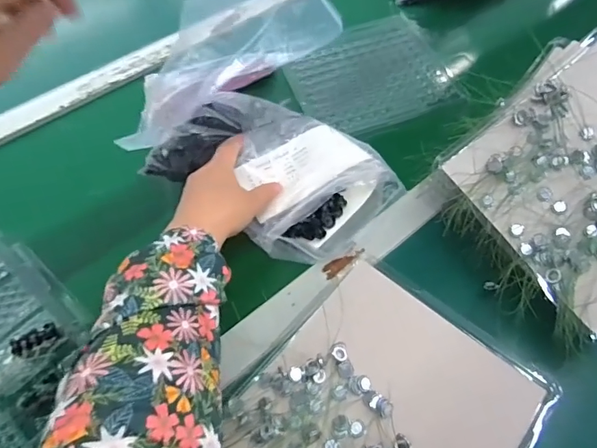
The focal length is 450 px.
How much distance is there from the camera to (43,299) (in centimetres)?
46.3

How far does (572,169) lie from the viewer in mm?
353

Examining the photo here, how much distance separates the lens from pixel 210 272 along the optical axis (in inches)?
13.24

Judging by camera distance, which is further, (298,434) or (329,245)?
(329,245)

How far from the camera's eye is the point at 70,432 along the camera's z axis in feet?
0.777

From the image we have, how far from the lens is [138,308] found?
299 mm

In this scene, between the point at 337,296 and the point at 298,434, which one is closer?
the point at 298,434

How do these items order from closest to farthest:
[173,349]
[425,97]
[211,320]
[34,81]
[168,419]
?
[168,419]
[173,349]
[211,320]
[425,97]
[34,81]

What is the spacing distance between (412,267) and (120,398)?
0.285m

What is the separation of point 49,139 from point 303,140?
365 millimetres

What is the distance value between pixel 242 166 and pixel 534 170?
0.965ft

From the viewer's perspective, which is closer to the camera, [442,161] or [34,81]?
[442,161]

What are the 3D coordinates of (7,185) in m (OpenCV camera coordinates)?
(-0.367, -0.049, 0.644)

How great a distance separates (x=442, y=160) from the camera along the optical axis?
40.5 cm

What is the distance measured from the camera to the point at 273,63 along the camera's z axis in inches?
24.47

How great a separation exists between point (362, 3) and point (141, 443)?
0.815 metres

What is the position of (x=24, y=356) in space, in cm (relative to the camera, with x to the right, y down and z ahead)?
(-23.8, 11.9, 43.9)

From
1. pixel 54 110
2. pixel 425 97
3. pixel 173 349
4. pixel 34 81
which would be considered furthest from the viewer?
pixel 34 81

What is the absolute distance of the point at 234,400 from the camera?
36.0cm

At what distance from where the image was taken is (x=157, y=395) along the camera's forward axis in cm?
26.3

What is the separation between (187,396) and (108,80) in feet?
1.742

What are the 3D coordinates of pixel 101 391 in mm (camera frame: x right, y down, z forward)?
(-101, 89, 254)

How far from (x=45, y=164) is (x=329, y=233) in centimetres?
41.9
